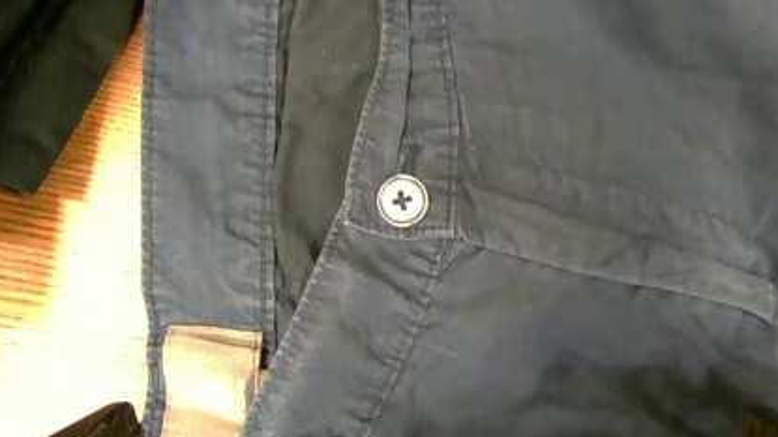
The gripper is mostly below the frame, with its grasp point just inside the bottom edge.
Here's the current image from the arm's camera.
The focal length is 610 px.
Counting only the direction the gripper points, the small grey button at <402, 199> is ahead of the jaw tips by 0.107 m.
The lateral offset of the small grey button at <402, 199> from the gripper fingertips is 0.013 m to the left.
